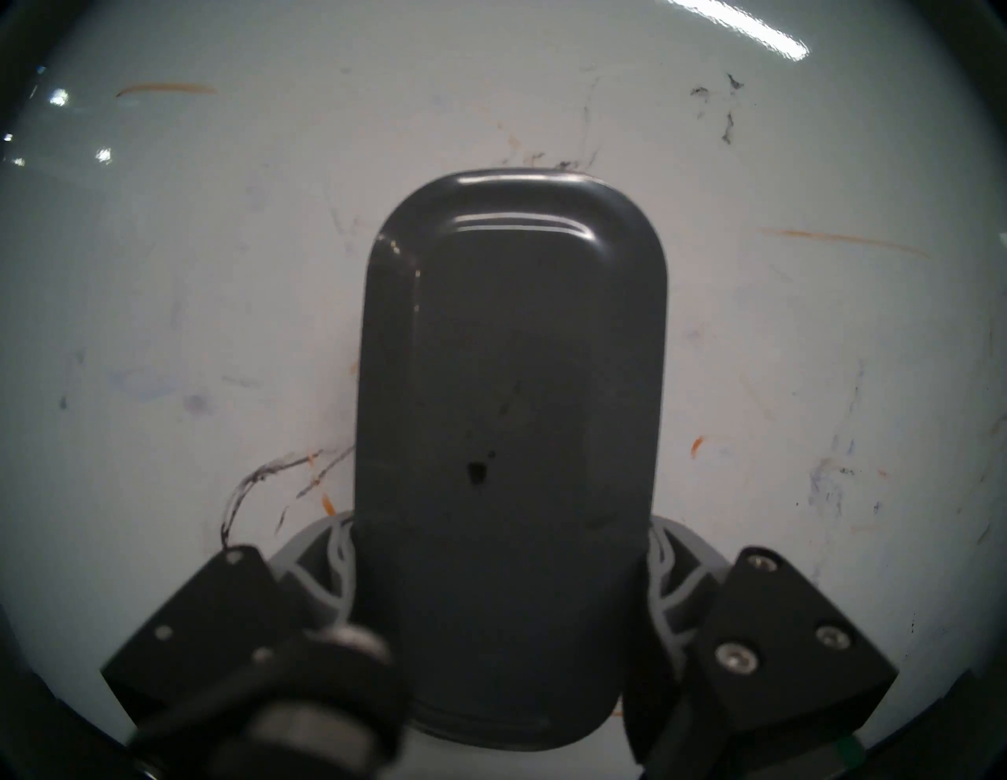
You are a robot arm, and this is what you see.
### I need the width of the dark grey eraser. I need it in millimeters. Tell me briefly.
Roughly 70 mm.

